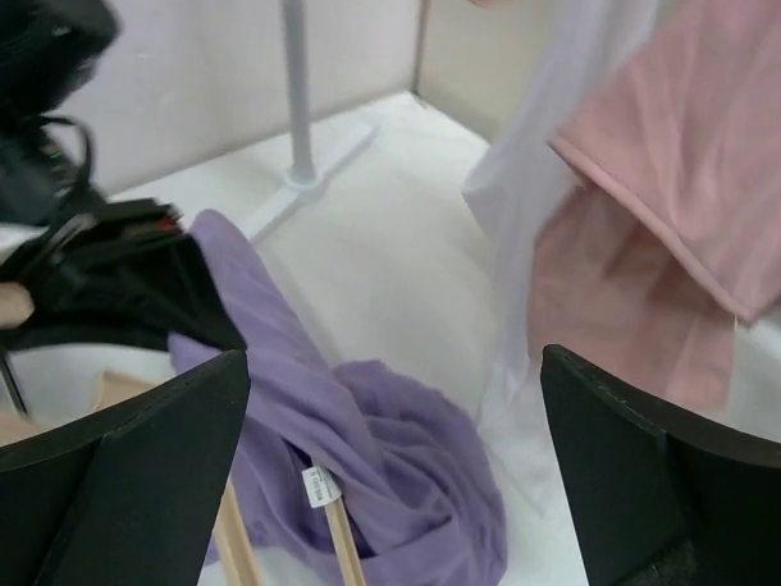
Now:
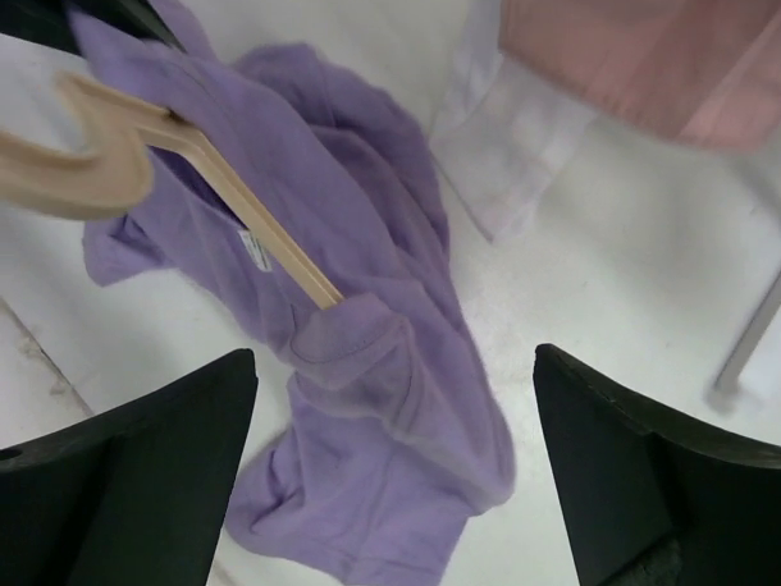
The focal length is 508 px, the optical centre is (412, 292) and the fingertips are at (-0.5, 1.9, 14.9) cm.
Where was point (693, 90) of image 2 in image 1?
[661, 372]
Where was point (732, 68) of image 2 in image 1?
[679, 359]
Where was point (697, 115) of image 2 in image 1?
[669, 388]
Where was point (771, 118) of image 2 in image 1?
[720, 385]
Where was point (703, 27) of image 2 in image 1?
[653, 337]
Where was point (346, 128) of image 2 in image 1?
[409, 419]
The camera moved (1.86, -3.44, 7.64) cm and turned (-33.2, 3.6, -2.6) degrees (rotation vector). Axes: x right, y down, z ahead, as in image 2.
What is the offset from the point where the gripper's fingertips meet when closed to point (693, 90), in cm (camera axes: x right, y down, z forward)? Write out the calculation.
Same point in image 1: (661, 372)
Lens distortion: small
With the camera's turn undone = (661, 372) rotated by (33.2, -3.6, 2.6) degrees = (642, 77)
Disparity in x = 642 - 693 = -51 px
Pixels from centre = 642 - 412 = 230 px
Depth = (focal length * move right - pixels from centre * move ahead) / disparity = (508 * 1.86 - 230 * 7.64) / (-51) = (944.88 - 1757.2) / (-51) = -812.32 / (-51) = 15.9 cm
Right of the camera ≈ 8.9 cm
Down from the camera ≈ -6.5 cm
Offset = (right, down, depth) - fingertips = (8.9, -6.5, 15.9) - (-0.5, 1.9, 14.9) = (9.4, -8.4, 1.0) cm
Is that point where the fingertips would close? no
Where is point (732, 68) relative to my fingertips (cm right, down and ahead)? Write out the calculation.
Same point in image 1: (679, 359)
Lens distortion: small
With the camera's turn undone = (679, 359) rotated by (33.2, -3.6, 2.6) degrees = (664, 64)
Disparity in x = 664 - 732 = -68 px
Pixels from centre = 664 - 412 = 252 px
Depth = (focal length * move right - pixels from centre * move ahead) / disparity = (508 * 1.86 - 252 * 7.64) / (-68) = (944.88 - 1925.28) / (-68) = -980.4 / (-68) = 14.4 cm
Right of the camera ≈ 9.2 cm
Down from the camera ≈ -6.5 cm
Offset = (right, down, depth) - fingertips = (9.2, -6.5, 14.4) - (-0.5, 1.9, 14.9) = (9.7, -8.4, -0.5) cm
Is that point where the fingertips would close? no
